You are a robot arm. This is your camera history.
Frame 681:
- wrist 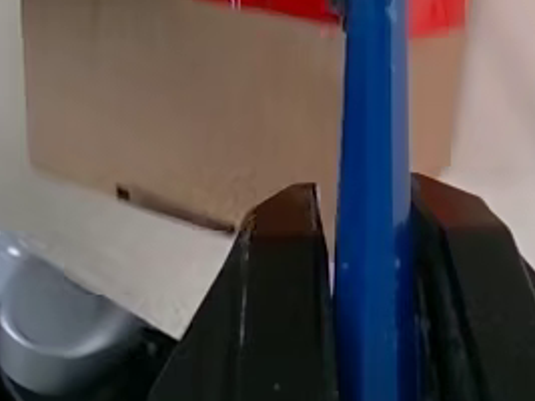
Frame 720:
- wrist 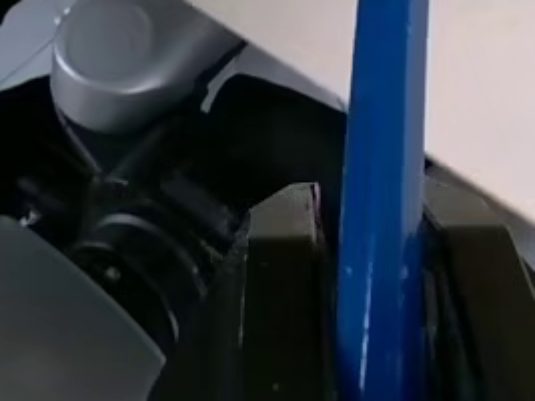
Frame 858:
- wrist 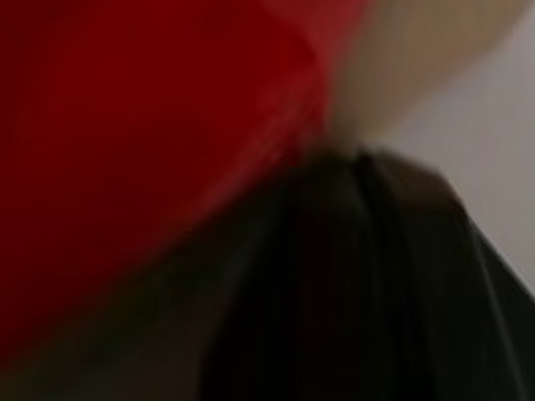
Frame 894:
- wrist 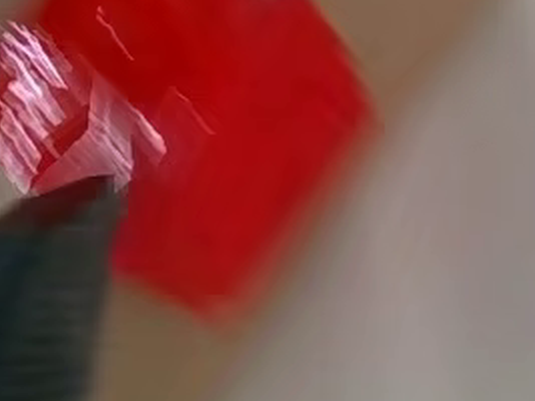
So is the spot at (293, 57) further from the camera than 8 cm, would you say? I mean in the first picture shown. yep
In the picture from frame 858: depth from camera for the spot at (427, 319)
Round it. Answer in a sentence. The spot at (427, 319) lies at roughly 6 cm from the camera.
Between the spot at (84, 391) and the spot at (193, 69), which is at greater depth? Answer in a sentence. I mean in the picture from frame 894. Checking the spot at (84, 391) against the spot at (193, 69), the farther from the camera turns out to be the spot at (193, 69).
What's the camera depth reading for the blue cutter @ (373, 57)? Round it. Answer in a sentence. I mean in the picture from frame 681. From where the picture was taken, the blue cutter @ (373, 57) is about 8 cm away.
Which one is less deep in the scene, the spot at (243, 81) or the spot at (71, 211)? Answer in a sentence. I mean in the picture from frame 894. The spot at (243, 81) and the spot at (71, 211) differ in depth, and the closer of them is the spot at (71, 211).
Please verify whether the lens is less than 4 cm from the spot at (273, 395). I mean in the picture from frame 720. nope
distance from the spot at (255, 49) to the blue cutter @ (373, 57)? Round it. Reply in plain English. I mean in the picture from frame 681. Straight-line distance, the spot at (255, 49) to the blue cutter @ (373, 57): 8 cm.
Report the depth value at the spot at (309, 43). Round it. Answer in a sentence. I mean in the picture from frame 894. Measured from the camera, the spot at (309, 43) is 13 cm away.
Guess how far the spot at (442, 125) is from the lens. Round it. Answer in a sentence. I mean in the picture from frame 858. The camera is separated from the spot at (442, 125) by 10 cm.
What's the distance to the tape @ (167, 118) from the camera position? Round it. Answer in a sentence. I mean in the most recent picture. The distance between the camera and the tape @ (167, 118) comes out to 12 cm.
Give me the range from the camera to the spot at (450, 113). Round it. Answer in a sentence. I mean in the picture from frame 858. The estimated depth of the spot at (450, 113) from the camera is 10 cm.
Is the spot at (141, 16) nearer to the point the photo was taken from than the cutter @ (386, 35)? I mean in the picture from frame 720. nope
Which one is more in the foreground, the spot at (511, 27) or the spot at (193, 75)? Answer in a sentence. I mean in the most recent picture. The nearer to the camera, of the spot at (511, 27) and the spot at (193, 75), is the spot at (193, 75).
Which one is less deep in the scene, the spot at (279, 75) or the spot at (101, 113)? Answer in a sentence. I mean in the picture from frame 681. Of the two, the spot at (279, 75) and the spot at (101, 113), the one nearest the camera is the spot at (279, 75).
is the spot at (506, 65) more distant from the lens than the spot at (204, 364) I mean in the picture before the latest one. yep
